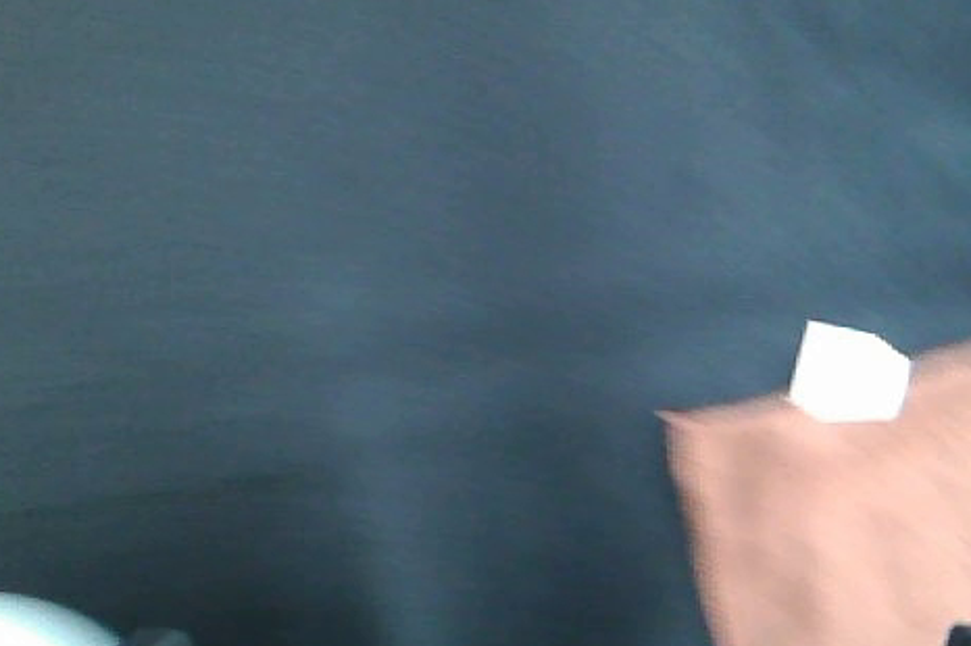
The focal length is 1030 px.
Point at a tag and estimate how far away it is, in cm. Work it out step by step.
Position in the image: (847, 374)
Endpoints: (795, 365), (907, 390)
Size in the image = √((907 − 795)² + (390 − 365)²) = 115 px
True size ≈ 4.5 cm
Depth = focal length × true size ÷ size in the image = 1030 × 4.5 ÷ 115 = 40.3 cm
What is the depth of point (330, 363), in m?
0.418
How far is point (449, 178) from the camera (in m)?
0.444
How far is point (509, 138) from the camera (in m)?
0.450
